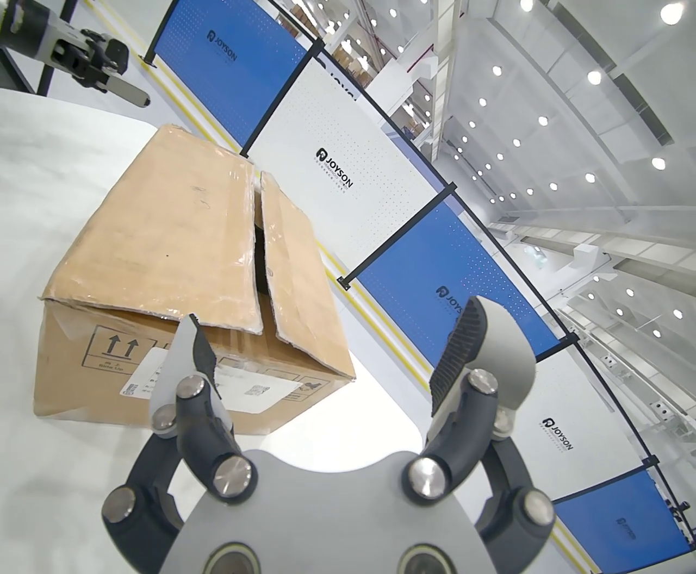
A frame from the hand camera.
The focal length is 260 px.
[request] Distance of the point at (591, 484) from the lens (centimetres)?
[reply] About 210.6 cm from the camera.
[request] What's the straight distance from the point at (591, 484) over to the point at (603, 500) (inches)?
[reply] 7.5 in or so.
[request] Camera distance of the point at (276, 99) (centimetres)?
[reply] 214.6 cm or so.
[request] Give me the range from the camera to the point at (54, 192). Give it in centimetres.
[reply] 35.3 cm.
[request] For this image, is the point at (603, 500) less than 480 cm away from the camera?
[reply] yes
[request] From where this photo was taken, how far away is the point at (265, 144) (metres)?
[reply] Looks like 2.335 m.
